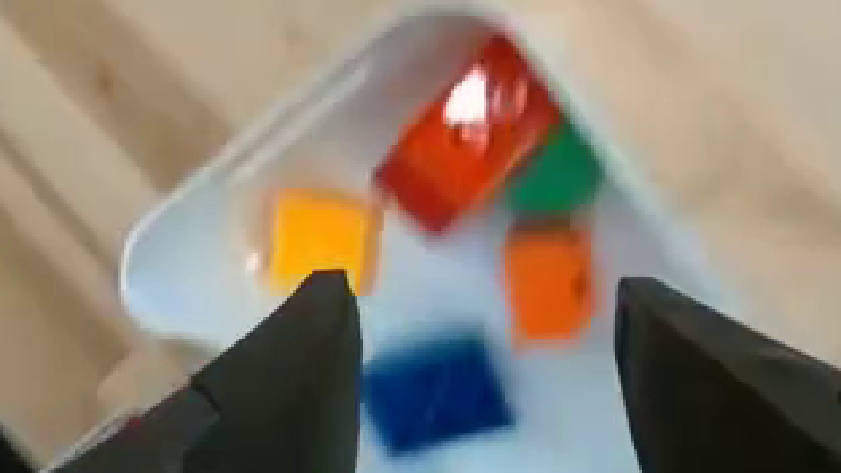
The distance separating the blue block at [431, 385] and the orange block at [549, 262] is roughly 0.063 m.
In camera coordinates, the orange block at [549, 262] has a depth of 0.261 m.
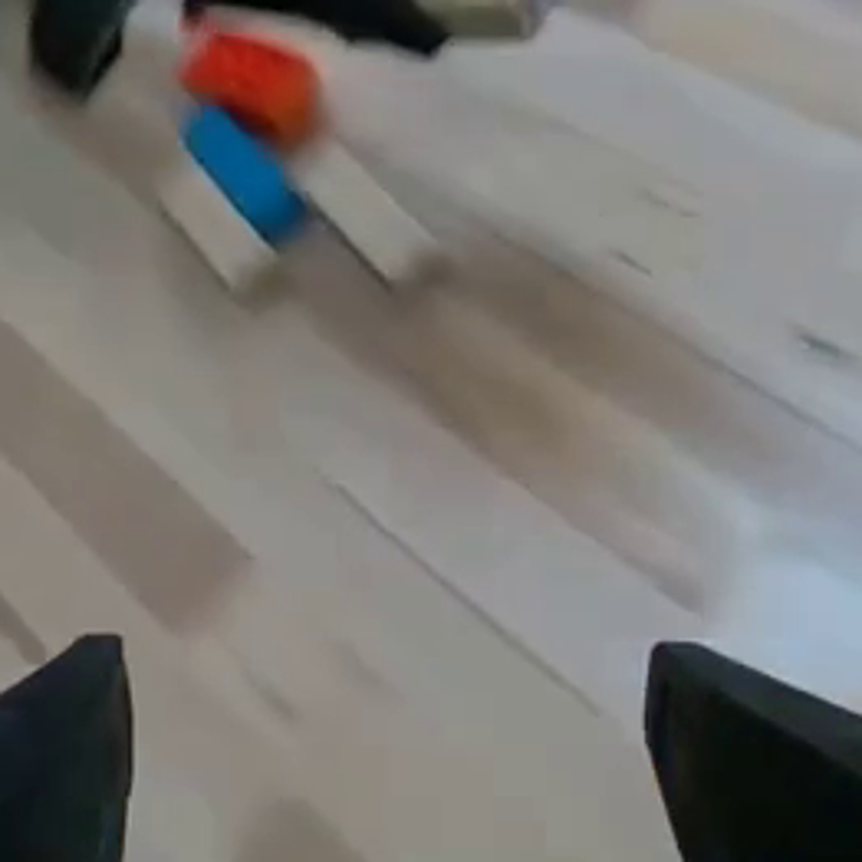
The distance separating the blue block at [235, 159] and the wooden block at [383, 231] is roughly 0.083 m.
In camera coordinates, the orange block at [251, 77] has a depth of 0.490 m.
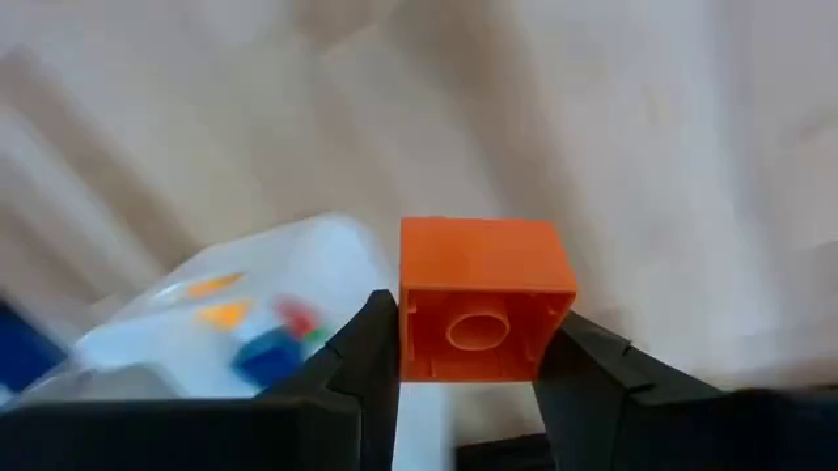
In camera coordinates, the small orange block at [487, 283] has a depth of 0.077 m.
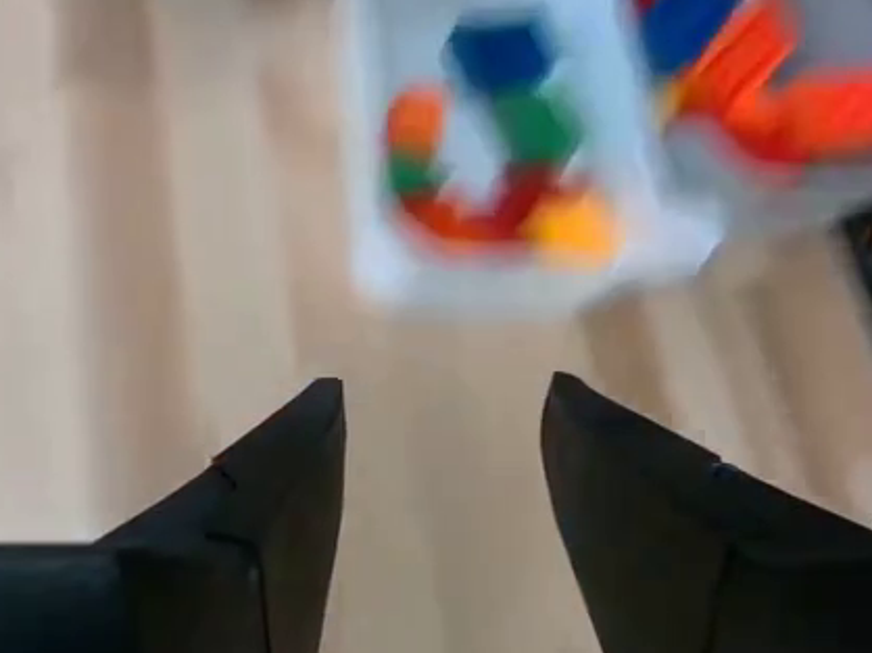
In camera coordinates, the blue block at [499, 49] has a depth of 0.343 m.
